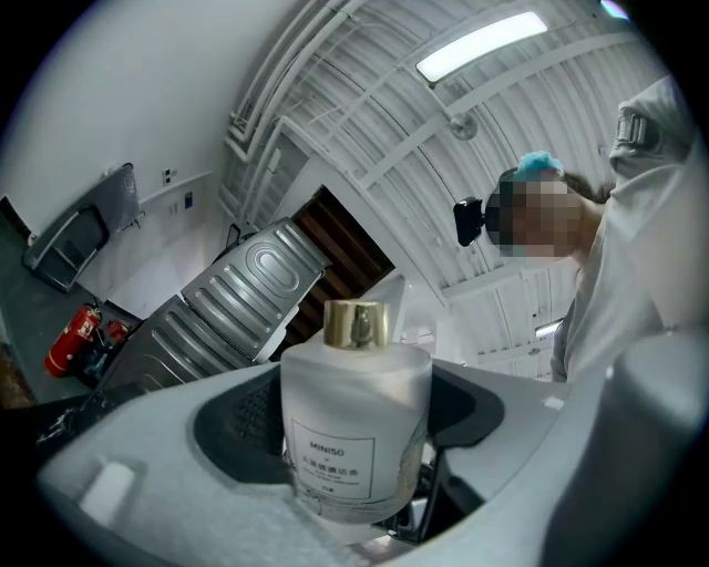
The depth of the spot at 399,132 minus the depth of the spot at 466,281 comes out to -70 cm.
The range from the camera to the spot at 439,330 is 209 cm.
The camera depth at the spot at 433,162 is 128 cm.
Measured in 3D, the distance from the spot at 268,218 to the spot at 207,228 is 136 cm.
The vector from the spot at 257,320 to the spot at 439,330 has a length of 217 cm.
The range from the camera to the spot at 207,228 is 247 cm.
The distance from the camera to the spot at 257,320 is 78 cm.
